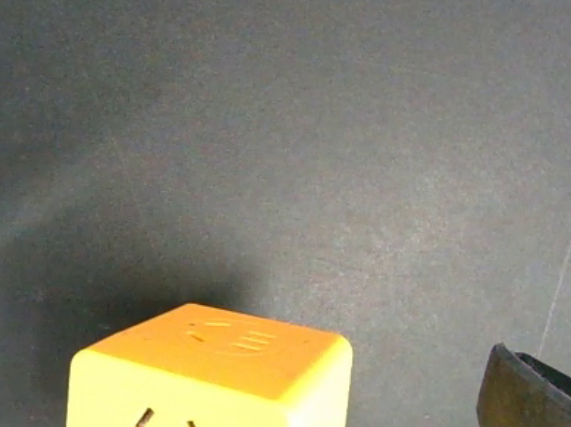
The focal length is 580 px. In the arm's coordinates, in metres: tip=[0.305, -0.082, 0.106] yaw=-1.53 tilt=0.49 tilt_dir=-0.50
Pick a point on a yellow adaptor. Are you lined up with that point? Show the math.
Yellow adaptor: at (206, 413)
Spot straight below the gripper: (142, 273)
Gap right in the picture ≈ 0.006 m
Gap up in the picture ≈ -0.019 m
Picture right, in the arm's axes = (cos(yaw), sin(yaw)) = (cos(-1.53), sin(-1.53)) = (0.041, -0.999)
Picture up, in the arm's axes = (-sin(yaw), cos(yaw)) = (0.999, 0.041)
Move = gap right * picture right + gap up * picture up = 0.006 * (0.041, -0.999) + (-0.019) * (0.999, 0.041) = (-0.019, -0.007) m
Goal = tip + move = (0.305, -0.082) + (-0.019, -0.007) = (0.286, -0.089) m
Distance to move = sqrt((-0.019)^2 + (-0.007)^2) = 0.02025 m
Lined up (within 0.02 m)? 0.02025 >= 0.02, so no
